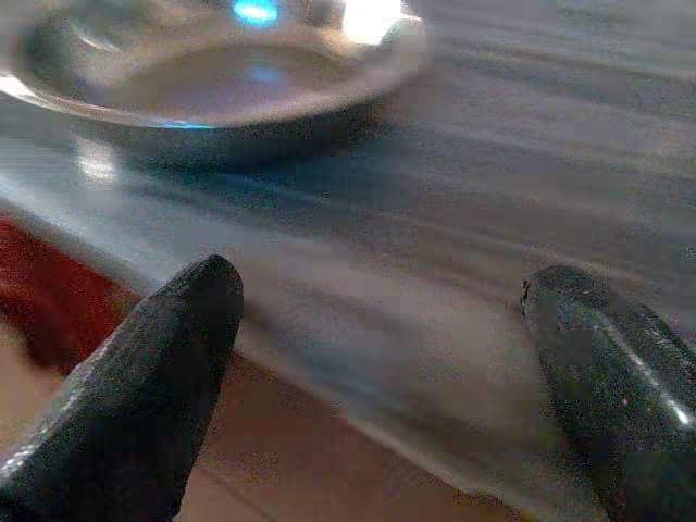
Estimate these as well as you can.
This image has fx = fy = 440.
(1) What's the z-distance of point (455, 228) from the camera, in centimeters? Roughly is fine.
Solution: roughly 14 centimeters
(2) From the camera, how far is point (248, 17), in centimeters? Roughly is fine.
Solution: roughly 21 centimeters
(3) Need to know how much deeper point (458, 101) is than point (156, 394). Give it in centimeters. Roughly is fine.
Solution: roughly 13 centimeters
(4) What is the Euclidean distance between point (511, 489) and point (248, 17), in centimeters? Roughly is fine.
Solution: roughly 21 centimeters
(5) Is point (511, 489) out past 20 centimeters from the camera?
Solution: nope
